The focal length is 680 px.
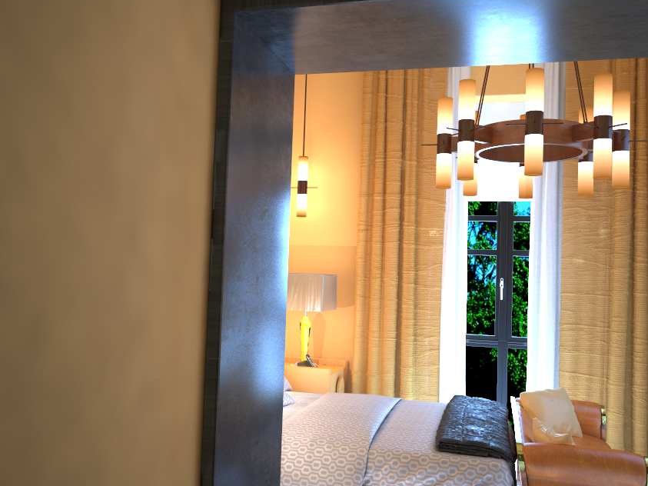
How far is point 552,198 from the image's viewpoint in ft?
18.2

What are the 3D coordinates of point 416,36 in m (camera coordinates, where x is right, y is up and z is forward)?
(0.27, 0.60, 1.99)

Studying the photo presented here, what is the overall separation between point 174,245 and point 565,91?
4836 millimetres

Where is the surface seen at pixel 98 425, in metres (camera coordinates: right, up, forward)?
(-0.44, -0.35, 1.31)

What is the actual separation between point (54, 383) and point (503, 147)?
11.5 feet

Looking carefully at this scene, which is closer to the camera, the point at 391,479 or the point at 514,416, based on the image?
the point at 391,479

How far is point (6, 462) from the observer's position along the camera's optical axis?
3.49 ft

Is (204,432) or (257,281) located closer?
(204,432)

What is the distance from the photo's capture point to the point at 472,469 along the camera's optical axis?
11.0 feet

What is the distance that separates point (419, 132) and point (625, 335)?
7.52ft

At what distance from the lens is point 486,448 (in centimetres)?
347

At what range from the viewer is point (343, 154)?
6.13 m

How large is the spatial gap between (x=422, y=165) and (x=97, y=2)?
15.4ft

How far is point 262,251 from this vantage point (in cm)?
210

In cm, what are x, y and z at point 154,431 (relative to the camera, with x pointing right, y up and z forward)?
(-38, -43, 153)

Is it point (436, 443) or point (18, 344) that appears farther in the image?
point (436, 443)

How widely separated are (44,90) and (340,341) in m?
5.07

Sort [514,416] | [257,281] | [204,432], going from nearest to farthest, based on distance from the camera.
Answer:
[204,432], [257,281], [514,416]

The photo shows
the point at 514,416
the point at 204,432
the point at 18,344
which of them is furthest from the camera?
the point at 514,416

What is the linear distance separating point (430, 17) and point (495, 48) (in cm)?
33

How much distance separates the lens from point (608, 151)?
3457mm

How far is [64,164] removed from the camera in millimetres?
1193

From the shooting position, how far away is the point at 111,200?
134 cm
